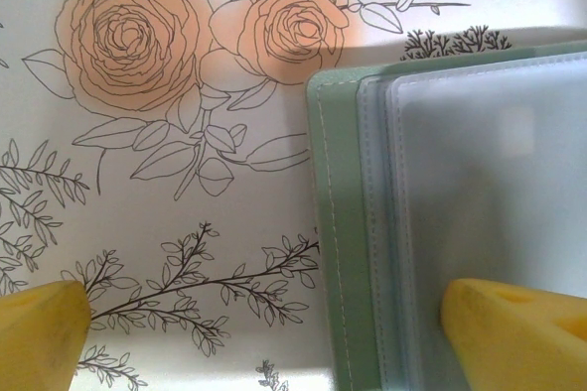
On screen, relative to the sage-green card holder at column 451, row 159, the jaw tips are lower.
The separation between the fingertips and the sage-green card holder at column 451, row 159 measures 2in.
